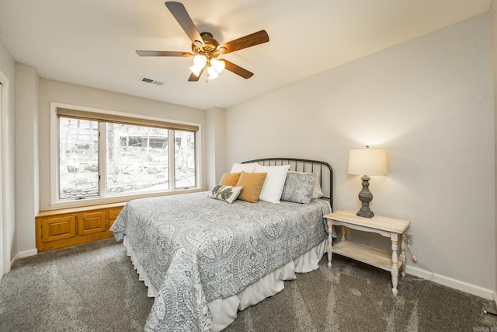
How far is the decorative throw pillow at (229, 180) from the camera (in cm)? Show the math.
Edges: (220, 179), (238, 179)
True span ≈ 28.3 cm
Span in the image = 238 − 220 = 18 px
Focal length ≈ 200 px
Depth = focal length × true span ÷ span in the image = 200 × 28.3 ÷ 18 = 314.4 cm
